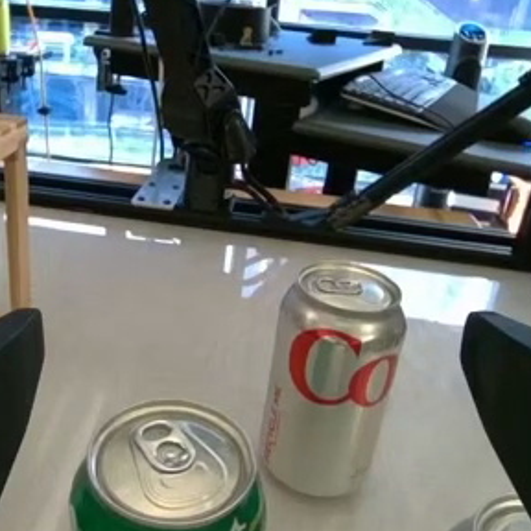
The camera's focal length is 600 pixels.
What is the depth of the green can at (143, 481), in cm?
18.8
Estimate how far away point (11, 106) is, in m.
2.357
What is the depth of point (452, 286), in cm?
59.4
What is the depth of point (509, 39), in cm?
327.1
